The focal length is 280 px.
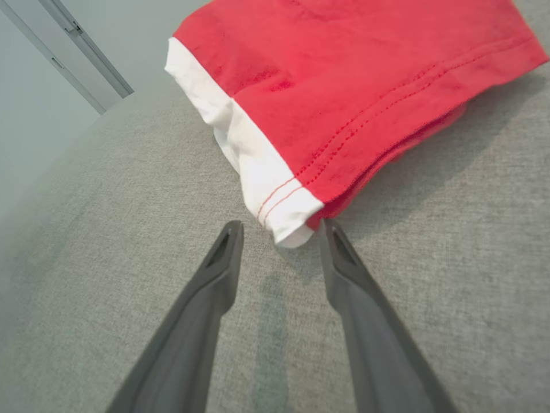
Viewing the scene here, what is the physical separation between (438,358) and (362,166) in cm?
6.6

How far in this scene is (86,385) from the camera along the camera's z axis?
0.467ft

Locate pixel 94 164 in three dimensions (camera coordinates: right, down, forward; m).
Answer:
(-0.205, -0.047, 0.313)

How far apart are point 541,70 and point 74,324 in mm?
291

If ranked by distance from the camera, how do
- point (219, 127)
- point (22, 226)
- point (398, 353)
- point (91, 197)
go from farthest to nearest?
point (22, 226)
point (91, 197)
point (219, 127)
point (398, 353)

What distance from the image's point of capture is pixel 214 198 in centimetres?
17.5

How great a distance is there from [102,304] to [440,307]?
17.8 cm

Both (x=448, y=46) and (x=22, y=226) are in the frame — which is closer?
(x=448, y=46)

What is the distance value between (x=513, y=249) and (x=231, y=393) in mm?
112

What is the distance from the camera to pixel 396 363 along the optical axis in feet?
0.196

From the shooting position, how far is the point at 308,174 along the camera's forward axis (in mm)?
107

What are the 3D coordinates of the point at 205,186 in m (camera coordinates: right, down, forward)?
(-0.045, -0.013, 0.186)

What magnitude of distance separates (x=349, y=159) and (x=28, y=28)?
1071 mm

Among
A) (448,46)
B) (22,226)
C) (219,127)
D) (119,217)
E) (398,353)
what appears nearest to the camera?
(398,353)

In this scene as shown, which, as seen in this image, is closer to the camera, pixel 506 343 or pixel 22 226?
pixel 506 343

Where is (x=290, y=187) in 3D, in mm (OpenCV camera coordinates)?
(6, -7, 106)

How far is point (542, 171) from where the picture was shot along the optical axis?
101 millimetres

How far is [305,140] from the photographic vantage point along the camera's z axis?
114 millimetres

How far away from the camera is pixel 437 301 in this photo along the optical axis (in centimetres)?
9.2

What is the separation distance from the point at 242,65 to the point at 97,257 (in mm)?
164

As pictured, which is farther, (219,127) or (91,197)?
(91,197)

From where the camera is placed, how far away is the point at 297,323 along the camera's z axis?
0.356 ft

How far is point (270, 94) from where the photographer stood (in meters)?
0.137
